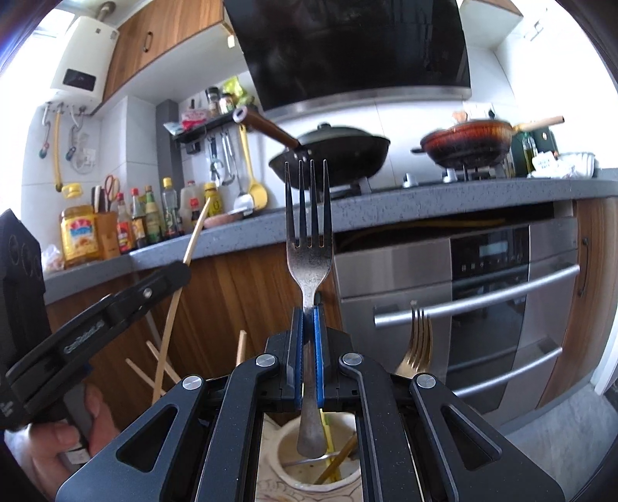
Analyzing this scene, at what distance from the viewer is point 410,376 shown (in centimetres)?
13.5

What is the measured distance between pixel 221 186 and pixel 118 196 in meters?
0.450

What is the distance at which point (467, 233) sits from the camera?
1.113 feet

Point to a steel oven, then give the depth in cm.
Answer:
(483, 301), 30.8 cm

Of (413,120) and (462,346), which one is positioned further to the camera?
(413,120)

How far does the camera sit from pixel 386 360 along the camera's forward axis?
40.4 centimetres

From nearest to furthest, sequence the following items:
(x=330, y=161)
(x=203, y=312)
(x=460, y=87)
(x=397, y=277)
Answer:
(x=397, y=277), (x=203, y=312), (x=330, y=161), (x=460, y=87)

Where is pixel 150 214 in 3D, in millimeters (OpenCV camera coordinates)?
(-617, -158, 764)

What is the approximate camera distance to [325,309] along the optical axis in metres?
0.400

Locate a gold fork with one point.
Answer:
(417, 344)

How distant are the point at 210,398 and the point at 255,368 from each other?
20 mm

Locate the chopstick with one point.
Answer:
(195, 236)

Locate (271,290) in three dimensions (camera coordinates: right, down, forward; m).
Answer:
(-0.067, 0.063, 0.414)

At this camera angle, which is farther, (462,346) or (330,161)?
(330,161)

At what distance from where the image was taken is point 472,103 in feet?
2.317

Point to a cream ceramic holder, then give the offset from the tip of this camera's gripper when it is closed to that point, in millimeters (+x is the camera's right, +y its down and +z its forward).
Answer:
(286, 444), offset (-19, 115, 16)

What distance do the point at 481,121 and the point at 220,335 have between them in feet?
2.678

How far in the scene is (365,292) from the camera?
385 millimetres

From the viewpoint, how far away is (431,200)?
1.023 ft

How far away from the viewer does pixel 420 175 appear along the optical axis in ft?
2.738

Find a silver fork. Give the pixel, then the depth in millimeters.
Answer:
(310,262), 125 millimeters

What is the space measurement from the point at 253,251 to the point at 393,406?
37.2cm
